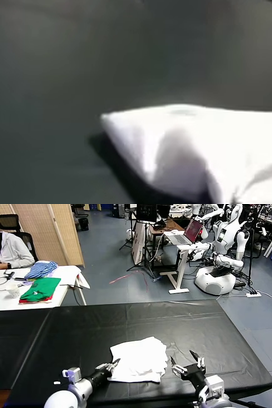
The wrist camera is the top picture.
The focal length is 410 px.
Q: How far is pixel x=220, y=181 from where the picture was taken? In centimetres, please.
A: Looks like 23.9 cm.
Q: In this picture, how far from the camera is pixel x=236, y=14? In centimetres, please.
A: It's about 54.3 cm away.
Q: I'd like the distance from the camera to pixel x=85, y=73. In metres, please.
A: 0.318 m, roughly.
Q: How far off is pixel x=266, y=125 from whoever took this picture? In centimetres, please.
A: Its depth is about 27.5 cm.
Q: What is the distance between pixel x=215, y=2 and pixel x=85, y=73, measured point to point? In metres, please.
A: Straight line: 0.291 m.
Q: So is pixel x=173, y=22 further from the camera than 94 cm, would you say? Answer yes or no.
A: no
